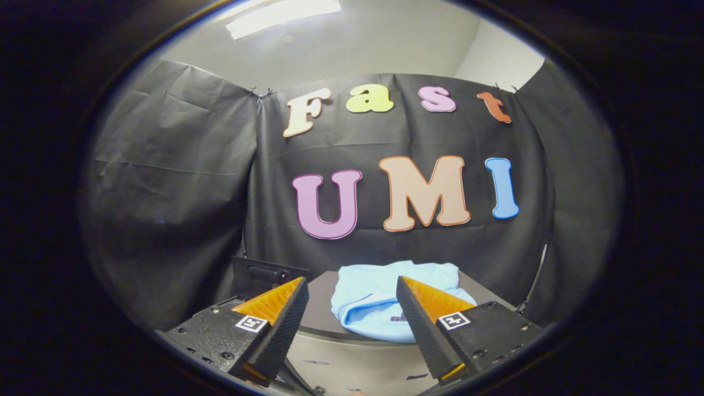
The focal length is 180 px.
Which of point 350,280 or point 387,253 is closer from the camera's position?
point 350,280

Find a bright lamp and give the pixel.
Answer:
(284, 14)

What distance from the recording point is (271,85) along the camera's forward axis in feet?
2.79

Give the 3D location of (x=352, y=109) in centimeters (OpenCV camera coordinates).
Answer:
(-1.7, -48.4, 69.0)

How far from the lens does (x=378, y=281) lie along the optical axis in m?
0.31

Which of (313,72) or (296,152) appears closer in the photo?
(296,152)

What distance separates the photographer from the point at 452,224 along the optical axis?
549 mm

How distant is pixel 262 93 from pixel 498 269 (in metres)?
1.64

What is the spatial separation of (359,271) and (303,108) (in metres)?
0.84

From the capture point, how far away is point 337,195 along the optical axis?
650 mm

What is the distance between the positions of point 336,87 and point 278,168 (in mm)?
561

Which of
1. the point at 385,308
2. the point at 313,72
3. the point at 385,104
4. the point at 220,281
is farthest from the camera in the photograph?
the point at 313,72

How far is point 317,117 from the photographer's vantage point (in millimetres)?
712

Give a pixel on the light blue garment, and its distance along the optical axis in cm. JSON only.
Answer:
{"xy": [373, 299], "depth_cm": 22.2}

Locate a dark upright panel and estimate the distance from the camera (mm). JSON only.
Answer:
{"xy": [259, 274], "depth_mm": 460}

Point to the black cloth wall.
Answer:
(175,181)

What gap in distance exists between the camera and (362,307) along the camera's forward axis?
0.688ft

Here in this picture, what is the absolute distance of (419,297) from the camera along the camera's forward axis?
3.99 inches

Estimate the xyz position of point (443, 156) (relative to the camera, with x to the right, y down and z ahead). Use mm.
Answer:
(320, -207, 587)

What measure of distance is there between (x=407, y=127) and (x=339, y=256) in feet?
2.06

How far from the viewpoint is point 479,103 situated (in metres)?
0.59
